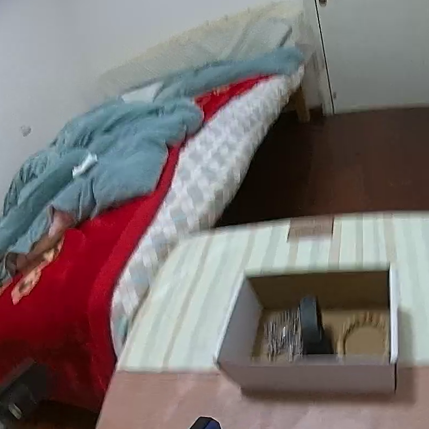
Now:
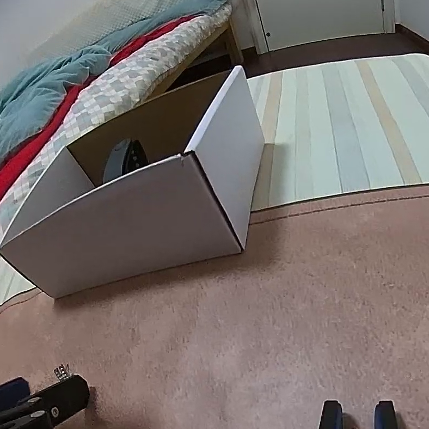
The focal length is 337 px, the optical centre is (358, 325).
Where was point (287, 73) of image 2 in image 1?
[396, 229]
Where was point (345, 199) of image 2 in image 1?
out of view
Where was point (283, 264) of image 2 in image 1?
[417, 405]
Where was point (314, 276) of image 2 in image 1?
out of view
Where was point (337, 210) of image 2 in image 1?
out of view
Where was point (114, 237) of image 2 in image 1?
[325, 379]
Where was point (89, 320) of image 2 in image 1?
[287, 415]
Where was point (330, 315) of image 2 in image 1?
out of view
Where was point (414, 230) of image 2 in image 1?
out of view
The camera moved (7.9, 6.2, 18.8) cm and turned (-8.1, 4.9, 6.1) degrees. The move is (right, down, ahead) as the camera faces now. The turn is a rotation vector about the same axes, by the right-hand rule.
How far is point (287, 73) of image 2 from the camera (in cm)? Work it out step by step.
Same point in image 1: (396, 229)
Lens distortion: too large to triangulate
Depth by eye ≈ 30.9 cm
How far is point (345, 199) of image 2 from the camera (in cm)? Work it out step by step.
Same point in image 1: out of view, so can't triangulate
Depth by eye ≈ 19.2 cm
